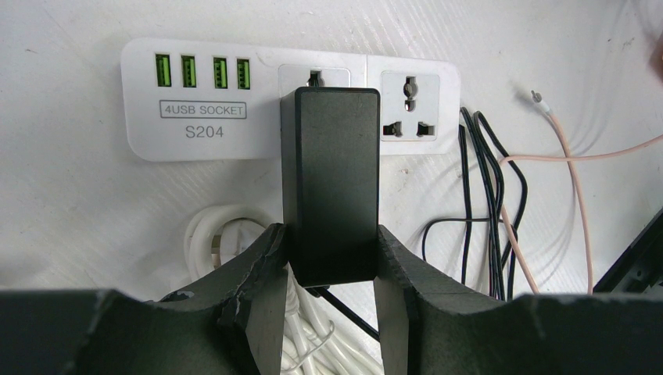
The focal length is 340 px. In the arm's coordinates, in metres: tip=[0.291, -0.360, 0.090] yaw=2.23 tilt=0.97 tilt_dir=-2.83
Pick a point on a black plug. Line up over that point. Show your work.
Black plug: pixel (330, 180)
Going straight down, the gripper lands at: (337, 227)
Offset right in the image ≈ -0.013 m
Offset up in the image ≈ 0.020 m
Image right, in the arm's axes = (cos(yaw), sin(yaw)) = (cos(2.23), sin(2.23)) = (-0.612, 0.790)
Image up, in the arm's axes = (-sin(yaw), cos(yaw)) = (-0.790, -0.612)
Move = offset right × image right + offset up × image up = -0.013 × (-0.612, 0.790) + 0.020 × (-0.790, -0.612) = (-0.008, -0.023) m
Goal = tip + move = (0.291, -0.360) + (-0.008, -0.023) = (0.283, -0.383) m
Length of the move = √((-0.008)² + (-0.023)²) = 0.024 m
Already lined up (within 0.02 m)? 0.024 ≥ 0.02, so no
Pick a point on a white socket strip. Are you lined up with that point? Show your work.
White socket strip: pixel (195, 117)
Going straight down, the gripper lands at: (337, 227)
Offset right in the image ≈ -0.056 m
Offset up in the image ≈ 0.050 m
Image right, in the arm's axes = (cos(yaw), sin(yaw)) = (cos(2.23), sin(2.23)) = (-0.612, 0.790)
Image up, in the arm's axes = (-sin(yaw), cos(yaw)) = (-0.790, -0.612)
Move = offset right × image right + offset up × image up = -0.056 × (-0.612, 0.790) + 0.050 × (-0.790, -0.612) = (-0.005, -0.075) m
Goal = tip + move = (0.291, -0.360) + (-0.005, -0.075) = (0.286, -0.435) m
Length of the move = √((-0.005)² + (-0.075)²) = 0.075 m
Lined up (within 0.02 m)? 0.075 ≥ 0.02, so no
